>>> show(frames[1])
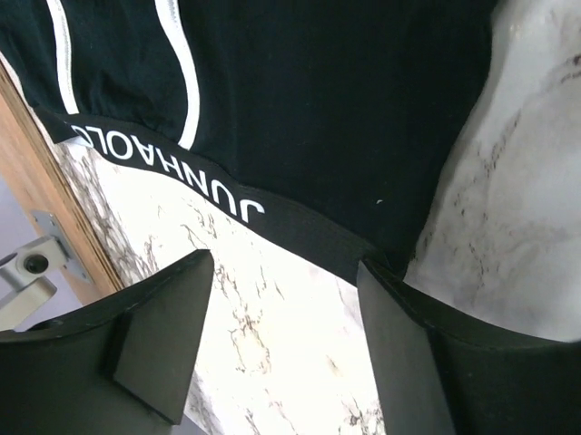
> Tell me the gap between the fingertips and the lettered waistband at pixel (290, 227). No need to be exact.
My estimate: 2cm.
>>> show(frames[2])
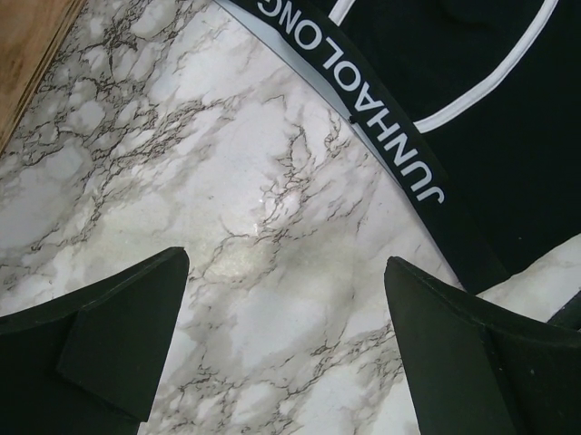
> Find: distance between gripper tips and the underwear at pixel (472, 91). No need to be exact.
Something like 20cm.
